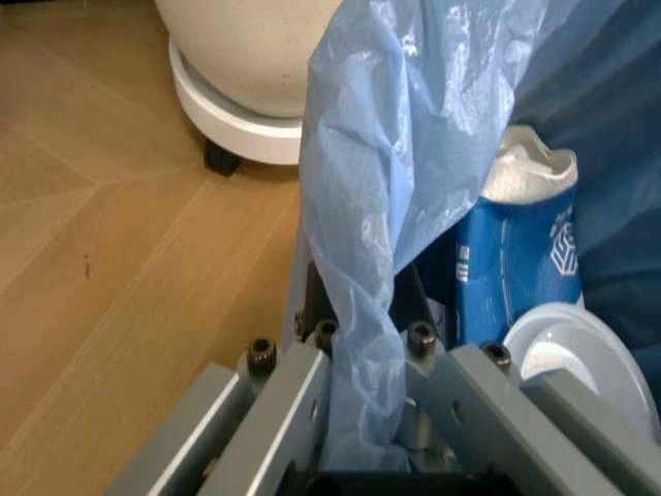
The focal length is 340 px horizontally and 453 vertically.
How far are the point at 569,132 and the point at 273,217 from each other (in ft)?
1.480

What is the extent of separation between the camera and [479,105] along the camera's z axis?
0.112 m

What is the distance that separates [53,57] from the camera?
0.675m

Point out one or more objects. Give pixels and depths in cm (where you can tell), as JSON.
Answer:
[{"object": "light-blue bag", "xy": [382, 207]}, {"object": "white disc", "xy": [578, 352], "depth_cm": 18.5}, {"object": "blue-white carton", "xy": [516, 269], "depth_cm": 18.7}]

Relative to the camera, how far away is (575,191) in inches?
7.50

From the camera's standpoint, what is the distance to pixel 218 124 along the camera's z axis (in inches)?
20.05

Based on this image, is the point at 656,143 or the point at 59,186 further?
the point at 59,186

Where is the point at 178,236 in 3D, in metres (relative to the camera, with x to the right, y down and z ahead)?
(-0.240, -0.017, 0.535)

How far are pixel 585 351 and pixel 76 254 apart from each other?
617 mm

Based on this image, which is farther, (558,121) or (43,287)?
(43,287)

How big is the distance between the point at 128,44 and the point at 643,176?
0.859 m

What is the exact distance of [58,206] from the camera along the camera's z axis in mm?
535

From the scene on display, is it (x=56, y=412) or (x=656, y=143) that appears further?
(x=56, y=412)

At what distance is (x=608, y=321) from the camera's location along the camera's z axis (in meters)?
0.197

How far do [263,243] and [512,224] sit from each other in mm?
421

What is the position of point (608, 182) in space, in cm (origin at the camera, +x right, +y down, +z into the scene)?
(15.1, -2.7, 17.8)

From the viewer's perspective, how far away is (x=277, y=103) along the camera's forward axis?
0.472 m

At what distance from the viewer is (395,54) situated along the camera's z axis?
0.310 feet
